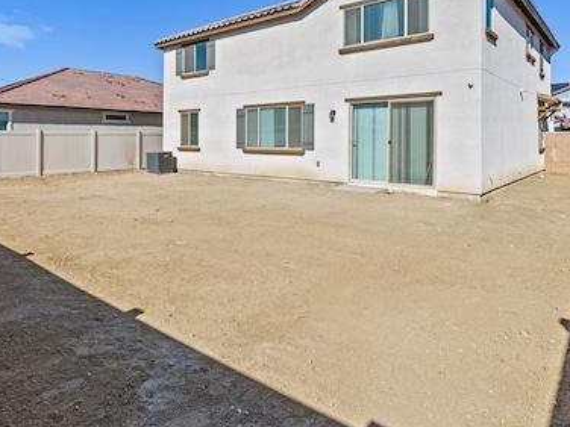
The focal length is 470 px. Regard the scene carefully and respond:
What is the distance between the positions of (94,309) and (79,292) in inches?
20.3

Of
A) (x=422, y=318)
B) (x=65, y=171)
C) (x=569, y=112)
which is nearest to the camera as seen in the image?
(x=422, y=318)

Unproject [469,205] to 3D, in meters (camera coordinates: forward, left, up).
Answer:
(10.94, -3.87, 0.20)

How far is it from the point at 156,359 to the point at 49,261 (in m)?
2.99

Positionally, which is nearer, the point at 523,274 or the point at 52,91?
the point at 523,274

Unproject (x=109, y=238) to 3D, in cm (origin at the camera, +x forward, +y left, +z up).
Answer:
(668, 261, -38)

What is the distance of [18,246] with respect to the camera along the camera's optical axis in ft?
19.7

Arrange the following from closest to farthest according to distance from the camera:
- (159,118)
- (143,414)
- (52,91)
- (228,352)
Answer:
(143,414), (228,352), (52,91), (159,118)

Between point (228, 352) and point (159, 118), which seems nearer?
point (228, 352)

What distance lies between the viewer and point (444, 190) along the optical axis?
12078mm

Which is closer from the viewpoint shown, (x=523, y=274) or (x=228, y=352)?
(x=228, y=352)

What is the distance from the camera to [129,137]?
19.0 meters

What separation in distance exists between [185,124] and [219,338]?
15.4 metres

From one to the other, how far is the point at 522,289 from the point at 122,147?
1678cm

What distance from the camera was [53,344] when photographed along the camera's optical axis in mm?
3207

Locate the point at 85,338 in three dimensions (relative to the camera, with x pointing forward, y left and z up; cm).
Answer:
(336, 150, -94)

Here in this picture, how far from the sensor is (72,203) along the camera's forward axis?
998 cm

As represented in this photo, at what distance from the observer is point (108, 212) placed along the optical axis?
351 inches

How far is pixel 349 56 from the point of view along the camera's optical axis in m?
13.3

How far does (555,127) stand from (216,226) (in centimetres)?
2751

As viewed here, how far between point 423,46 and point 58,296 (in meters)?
10.8

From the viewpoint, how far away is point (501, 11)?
13.3 metres

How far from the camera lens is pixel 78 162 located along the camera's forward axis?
1714 cm
